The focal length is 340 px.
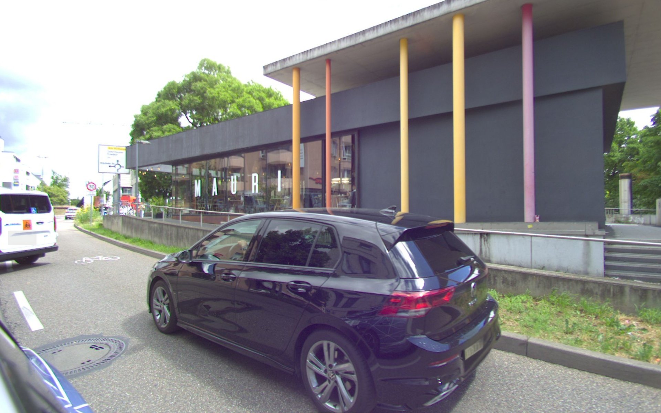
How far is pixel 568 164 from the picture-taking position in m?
8.31

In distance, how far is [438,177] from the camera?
10221 mm

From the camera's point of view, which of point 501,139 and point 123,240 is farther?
point 123,240

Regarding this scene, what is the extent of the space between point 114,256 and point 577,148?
13231mm

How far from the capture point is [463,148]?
28.7ft

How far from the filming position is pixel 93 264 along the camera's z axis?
9305 millimetres

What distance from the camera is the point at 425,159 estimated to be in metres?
10.5

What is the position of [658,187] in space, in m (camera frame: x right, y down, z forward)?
(22.13, -1.16, 22.84)

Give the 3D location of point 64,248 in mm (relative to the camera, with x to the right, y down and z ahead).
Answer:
(-6982, 1131, 9198)

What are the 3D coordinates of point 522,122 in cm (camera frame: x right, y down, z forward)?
(510, -208, 888)

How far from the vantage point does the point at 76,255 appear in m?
10.9

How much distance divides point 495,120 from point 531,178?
197 cm

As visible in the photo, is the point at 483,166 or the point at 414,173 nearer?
the point at 483,166

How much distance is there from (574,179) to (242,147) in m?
11.9

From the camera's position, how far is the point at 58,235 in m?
9.13

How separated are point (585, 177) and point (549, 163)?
0.80 meters

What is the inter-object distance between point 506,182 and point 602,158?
6.68 feet

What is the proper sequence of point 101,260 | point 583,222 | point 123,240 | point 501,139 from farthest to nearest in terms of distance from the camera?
point 123,240 → point 101,260 → point 501,139 → point 583,222

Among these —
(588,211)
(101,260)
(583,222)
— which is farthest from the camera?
(101,260)

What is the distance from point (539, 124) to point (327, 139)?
663 cm

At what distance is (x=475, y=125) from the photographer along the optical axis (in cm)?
961

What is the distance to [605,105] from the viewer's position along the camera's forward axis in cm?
788

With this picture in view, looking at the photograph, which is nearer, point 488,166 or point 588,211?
point 588,211
